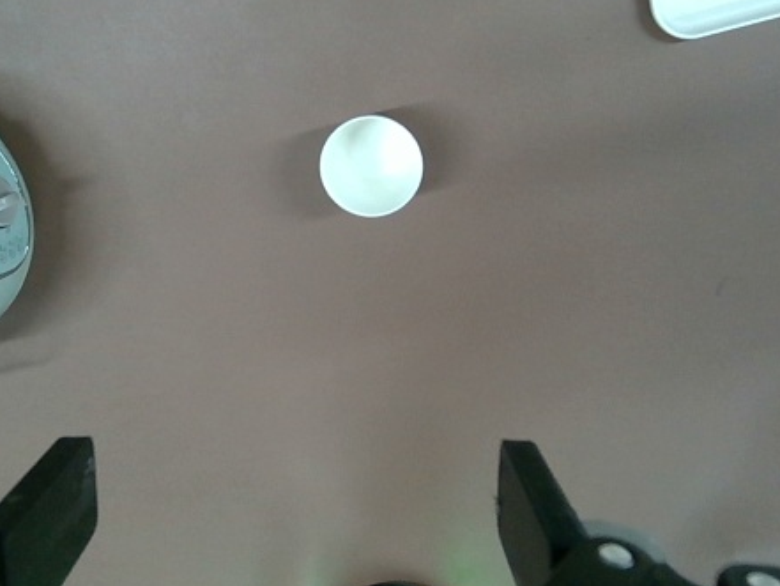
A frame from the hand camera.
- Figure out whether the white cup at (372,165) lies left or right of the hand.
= right
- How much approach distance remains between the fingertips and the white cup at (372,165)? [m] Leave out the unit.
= 0.416
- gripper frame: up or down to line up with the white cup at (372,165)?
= up
